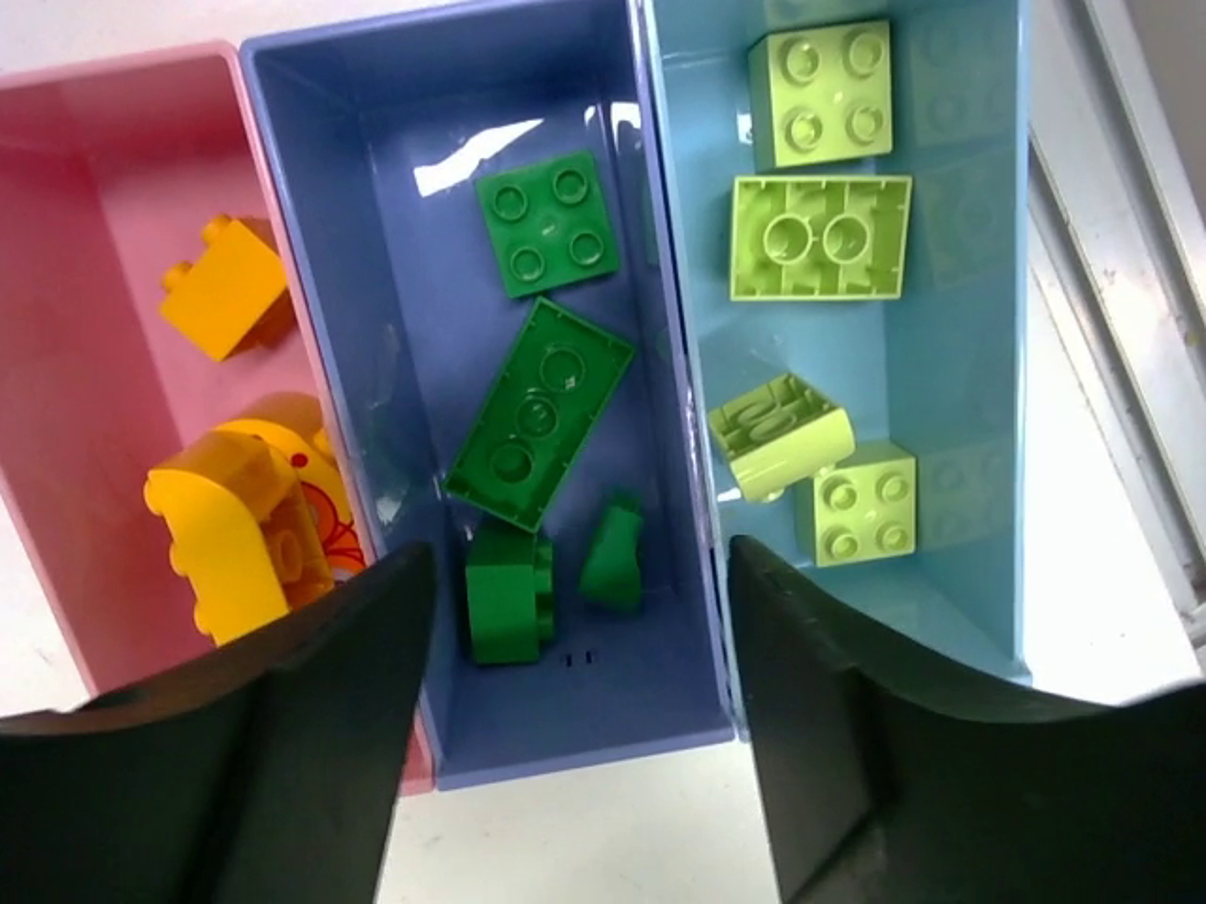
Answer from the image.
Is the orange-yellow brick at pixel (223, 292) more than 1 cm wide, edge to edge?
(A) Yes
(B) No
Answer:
A
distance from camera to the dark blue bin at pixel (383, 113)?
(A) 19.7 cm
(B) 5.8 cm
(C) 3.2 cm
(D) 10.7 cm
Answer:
A
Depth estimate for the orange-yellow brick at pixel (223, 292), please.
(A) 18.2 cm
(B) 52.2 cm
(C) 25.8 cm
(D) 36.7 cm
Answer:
A
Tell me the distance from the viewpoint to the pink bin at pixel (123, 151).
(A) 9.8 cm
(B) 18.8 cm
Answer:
B
